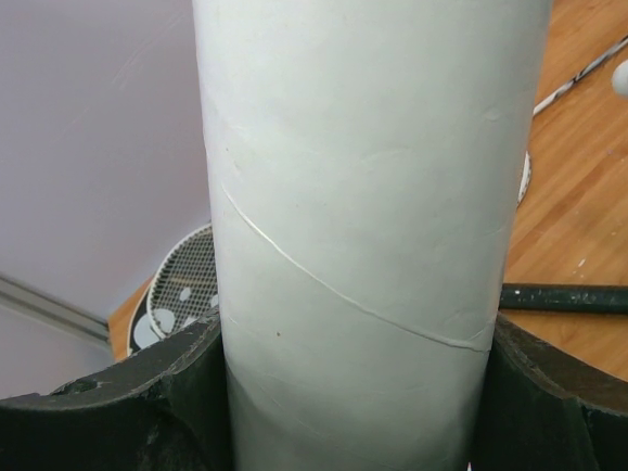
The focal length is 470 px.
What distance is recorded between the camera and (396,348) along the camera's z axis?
7.9cm

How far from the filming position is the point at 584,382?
0.243 feet

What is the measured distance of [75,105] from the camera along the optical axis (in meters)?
0.644

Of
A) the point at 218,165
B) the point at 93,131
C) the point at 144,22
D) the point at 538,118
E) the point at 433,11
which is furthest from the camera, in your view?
the point at 93,131

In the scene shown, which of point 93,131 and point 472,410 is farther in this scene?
point 93,131

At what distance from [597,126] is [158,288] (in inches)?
24.31

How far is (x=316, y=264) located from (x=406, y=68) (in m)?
0.032

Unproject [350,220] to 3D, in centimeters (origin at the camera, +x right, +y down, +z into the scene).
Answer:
(0.6, -0.2, 7.1)

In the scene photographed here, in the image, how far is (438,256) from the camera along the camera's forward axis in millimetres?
73

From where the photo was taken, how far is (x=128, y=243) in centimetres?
76.9

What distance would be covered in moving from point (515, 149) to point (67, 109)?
0.686 metres

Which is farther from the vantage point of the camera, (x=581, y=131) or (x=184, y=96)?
(x=184, y=96)

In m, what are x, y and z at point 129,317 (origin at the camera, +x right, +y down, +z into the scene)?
(-0.288, 0.129, 0.768)

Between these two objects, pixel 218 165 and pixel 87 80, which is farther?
pixel 87 80

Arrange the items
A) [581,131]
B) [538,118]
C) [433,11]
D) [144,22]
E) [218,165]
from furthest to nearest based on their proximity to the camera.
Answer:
[144,22] → [538,118] → [581,131] → [218,165] → [433,11]

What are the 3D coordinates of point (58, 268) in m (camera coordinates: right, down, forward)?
(-0.383, 0.050, 0.744)

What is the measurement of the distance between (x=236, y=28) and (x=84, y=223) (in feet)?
2.406

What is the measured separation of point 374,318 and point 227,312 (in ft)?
0.103

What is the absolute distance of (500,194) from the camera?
0.242ft

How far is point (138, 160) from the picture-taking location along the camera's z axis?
0.710 metres

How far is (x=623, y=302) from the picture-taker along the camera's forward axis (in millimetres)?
335

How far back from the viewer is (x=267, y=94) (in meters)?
0.068
